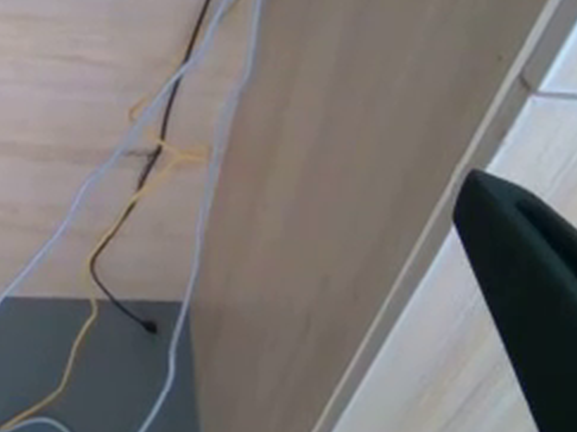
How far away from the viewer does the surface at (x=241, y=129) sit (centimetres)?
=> 97.1
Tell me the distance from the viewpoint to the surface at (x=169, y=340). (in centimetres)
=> 118.1
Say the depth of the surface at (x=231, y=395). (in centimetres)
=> 94.9
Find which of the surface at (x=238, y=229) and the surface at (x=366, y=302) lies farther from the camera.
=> surface at (x=238, y=229)
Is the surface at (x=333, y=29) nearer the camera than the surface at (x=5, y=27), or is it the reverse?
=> surface at (x=333, y=29)
